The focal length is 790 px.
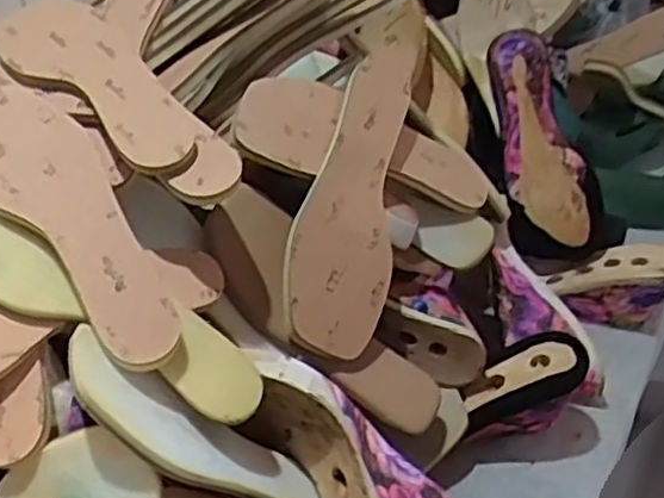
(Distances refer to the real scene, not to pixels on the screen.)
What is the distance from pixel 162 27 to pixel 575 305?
48.0 cm

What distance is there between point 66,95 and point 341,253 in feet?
0.768

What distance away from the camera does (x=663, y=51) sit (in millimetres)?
1015

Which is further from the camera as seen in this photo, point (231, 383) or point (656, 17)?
point (656, 17)

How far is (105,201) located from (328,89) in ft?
0.707

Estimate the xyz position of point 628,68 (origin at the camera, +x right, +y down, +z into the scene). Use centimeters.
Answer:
(37.3, -22.7, 101.7)

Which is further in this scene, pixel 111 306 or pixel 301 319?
pixel 301 319

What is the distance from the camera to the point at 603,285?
78.3cm

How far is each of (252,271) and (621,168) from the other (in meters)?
0.555

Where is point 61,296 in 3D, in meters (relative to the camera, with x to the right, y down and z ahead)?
(-0.177, 0.031, 0.509)

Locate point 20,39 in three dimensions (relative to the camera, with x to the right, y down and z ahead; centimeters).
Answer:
(-24.3, -16.4, 61.5)

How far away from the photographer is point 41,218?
51.7 centimetres

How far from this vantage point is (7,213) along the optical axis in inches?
20.53

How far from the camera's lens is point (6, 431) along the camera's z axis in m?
0.489

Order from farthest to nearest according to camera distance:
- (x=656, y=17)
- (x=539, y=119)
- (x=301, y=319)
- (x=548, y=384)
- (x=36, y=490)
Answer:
(x=656, y=17), (x=539, y=119), (x=548, y=384), (x=301, y=319), (x=36, y=490)

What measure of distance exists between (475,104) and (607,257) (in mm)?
219

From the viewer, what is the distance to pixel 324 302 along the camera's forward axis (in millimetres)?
592

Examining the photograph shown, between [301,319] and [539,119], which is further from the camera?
[539,119]

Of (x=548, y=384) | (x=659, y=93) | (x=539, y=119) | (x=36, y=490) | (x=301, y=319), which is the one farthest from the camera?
(x=659, y=93)

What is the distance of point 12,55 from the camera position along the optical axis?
0.605m

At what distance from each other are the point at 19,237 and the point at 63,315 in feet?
0.206

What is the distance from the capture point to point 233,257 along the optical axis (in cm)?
58.1

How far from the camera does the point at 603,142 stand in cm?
96.6
